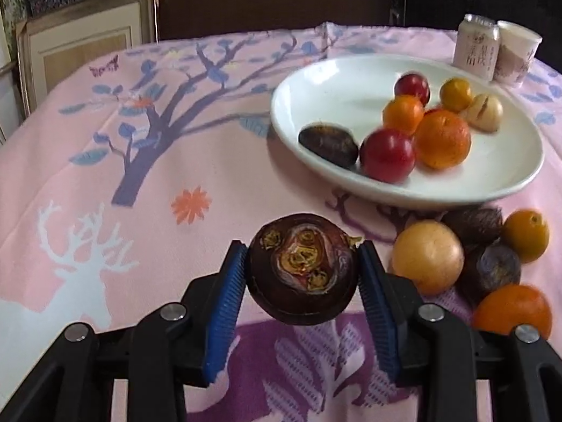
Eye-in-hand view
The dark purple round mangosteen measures 4 centimeters across.
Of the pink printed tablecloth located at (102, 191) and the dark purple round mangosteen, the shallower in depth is the dark purple round mangosteen.
